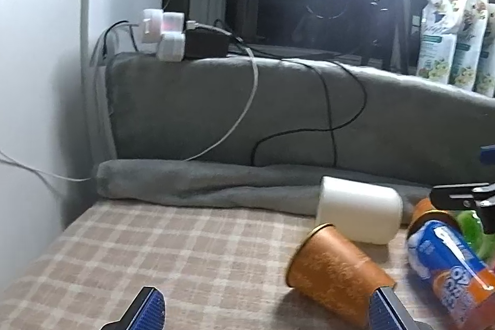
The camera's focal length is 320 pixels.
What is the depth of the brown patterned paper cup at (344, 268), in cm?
27.7
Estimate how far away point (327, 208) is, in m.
0.356
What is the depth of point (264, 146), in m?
0.452
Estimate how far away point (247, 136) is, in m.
0.447
